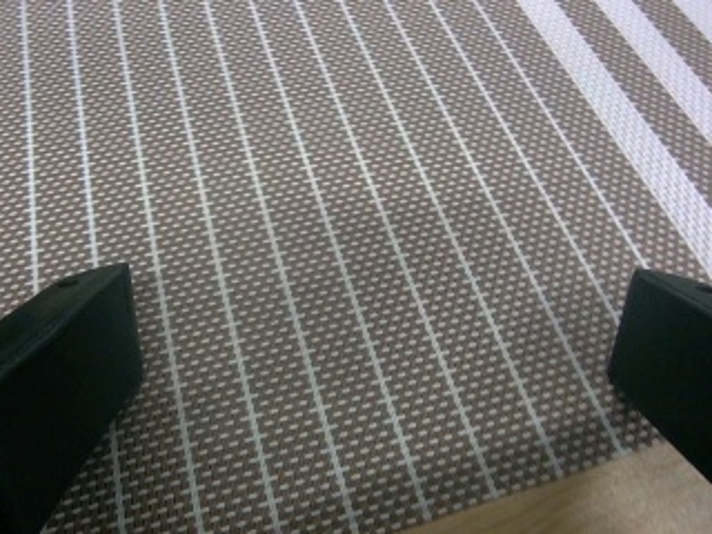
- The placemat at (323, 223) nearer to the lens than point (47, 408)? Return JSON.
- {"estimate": false}
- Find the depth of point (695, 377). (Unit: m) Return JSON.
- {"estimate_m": 0.071}
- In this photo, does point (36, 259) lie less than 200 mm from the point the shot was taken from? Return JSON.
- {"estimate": true}
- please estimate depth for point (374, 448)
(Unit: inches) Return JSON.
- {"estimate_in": 3.5}
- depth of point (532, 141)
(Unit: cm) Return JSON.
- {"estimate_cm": 12.2}
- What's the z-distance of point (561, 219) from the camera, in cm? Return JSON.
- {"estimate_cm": 11.3}
